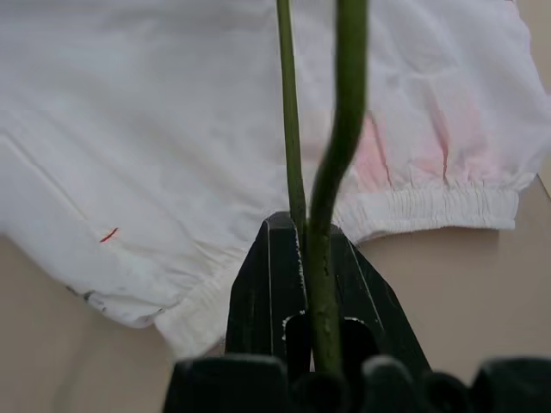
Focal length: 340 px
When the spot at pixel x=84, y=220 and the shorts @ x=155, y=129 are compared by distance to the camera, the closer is the spot at pixel x=84, y=220.
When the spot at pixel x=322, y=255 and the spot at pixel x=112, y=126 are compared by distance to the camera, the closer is the spot at pixel x=322, y=255.
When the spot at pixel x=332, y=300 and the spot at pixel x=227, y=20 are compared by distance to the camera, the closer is the spot at pixel x=332, y=300.
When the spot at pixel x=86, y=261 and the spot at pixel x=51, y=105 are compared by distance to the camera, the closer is the spot at pixel x=86, y=261.
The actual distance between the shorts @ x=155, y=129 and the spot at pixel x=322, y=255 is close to 0.166m.
